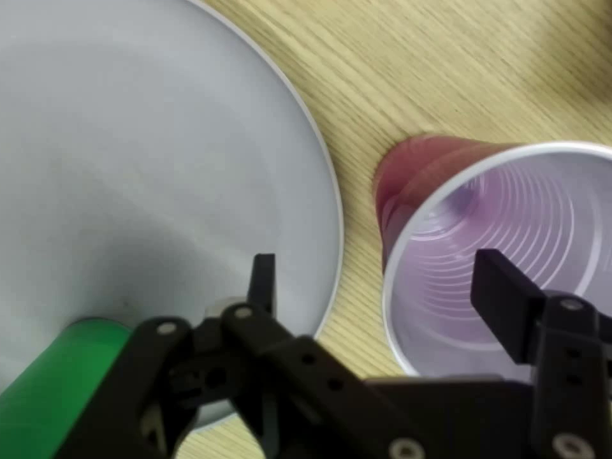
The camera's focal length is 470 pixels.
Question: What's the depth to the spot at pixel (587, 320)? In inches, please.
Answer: 5 in

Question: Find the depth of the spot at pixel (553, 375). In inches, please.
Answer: 4 in

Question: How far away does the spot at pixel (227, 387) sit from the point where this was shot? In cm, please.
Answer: 12 cm

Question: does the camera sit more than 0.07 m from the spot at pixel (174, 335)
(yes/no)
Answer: yes

